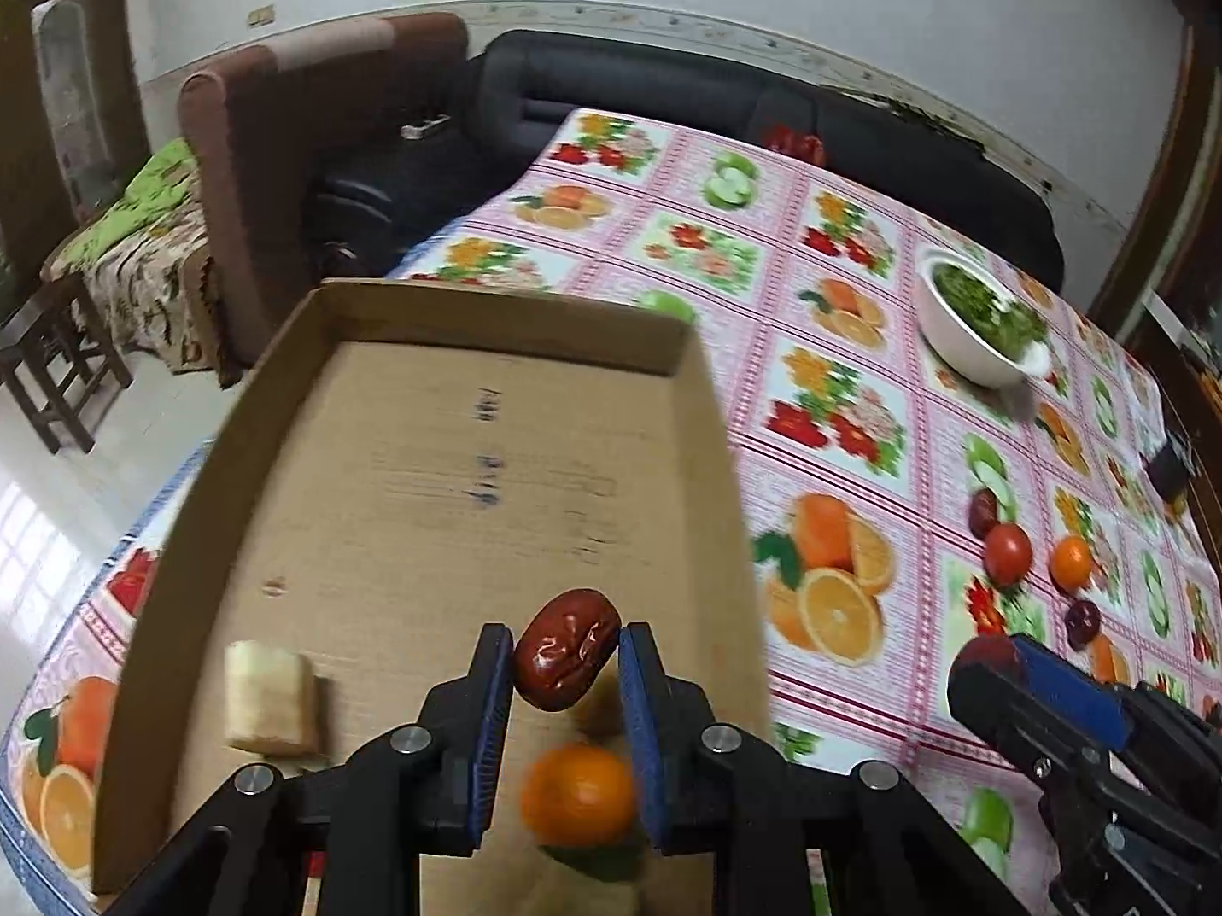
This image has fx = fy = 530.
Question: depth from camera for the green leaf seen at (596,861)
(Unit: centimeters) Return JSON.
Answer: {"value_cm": 12.1}

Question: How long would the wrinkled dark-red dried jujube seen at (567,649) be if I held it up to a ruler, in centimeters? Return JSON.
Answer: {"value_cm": 3.1}

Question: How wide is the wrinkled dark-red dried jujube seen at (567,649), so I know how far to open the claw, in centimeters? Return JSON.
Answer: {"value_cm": 2.0}

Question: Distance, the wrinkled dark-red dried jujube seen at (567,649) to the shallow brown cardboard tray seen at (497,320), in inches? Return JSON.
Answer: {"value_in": 7.7}

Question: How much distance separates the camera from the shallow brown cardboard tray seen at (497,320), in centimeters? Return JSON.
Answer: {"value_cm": 26.0}

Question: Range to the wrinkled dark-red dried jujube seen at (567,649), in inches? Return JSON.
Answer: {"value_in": 4.5}

